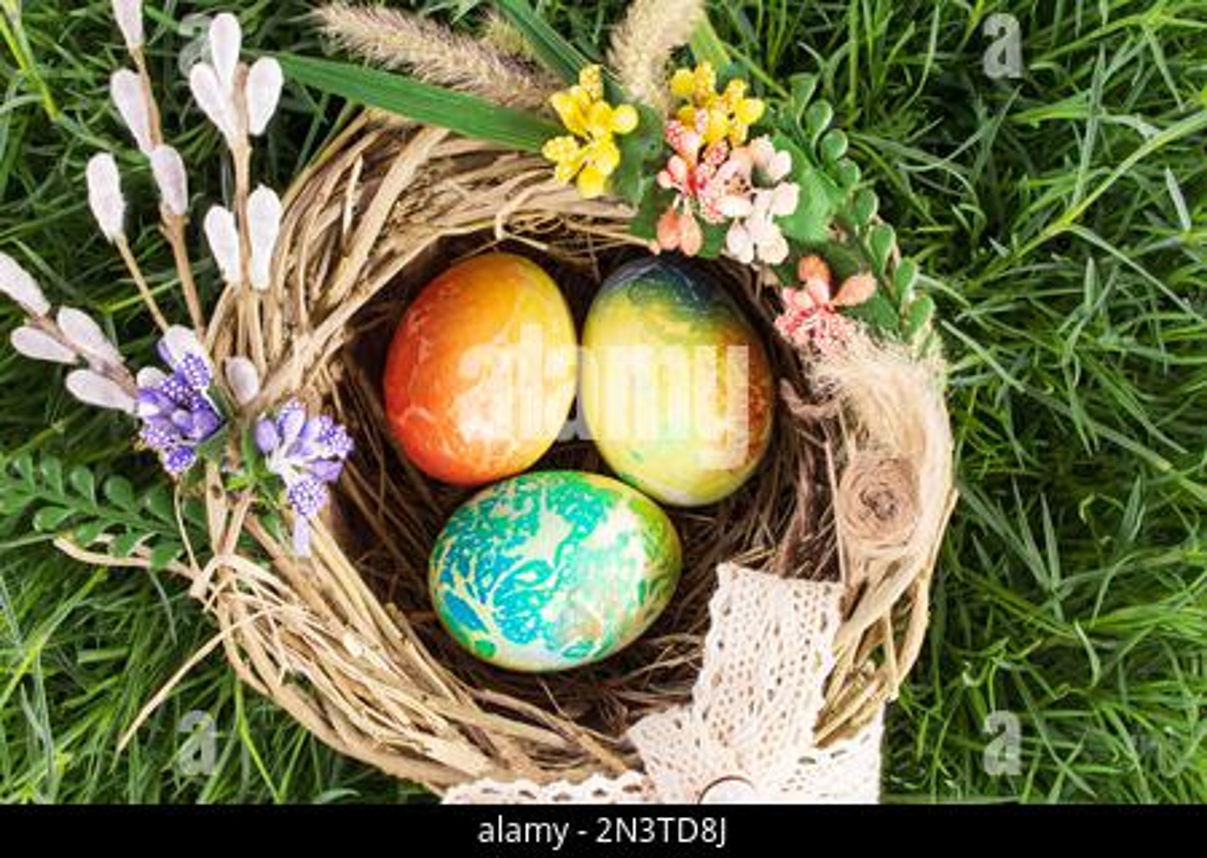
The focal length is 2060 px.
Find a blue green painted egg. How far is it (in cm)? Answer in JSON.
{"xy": [553, 569], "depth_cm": 46.5}
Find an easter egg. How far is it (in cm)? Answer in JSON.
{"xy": [674, 384], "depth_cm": 47.1}
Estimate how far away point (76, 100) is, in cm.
48.4
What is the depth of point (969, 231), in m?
0.490
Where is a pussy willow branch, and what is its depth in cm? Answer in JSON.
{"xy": [245, 231], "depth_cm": 43.3}
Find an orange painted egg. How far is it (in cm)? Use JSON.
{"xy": [481, 371], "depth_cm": 47.0}
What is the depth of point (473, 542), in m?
0.471
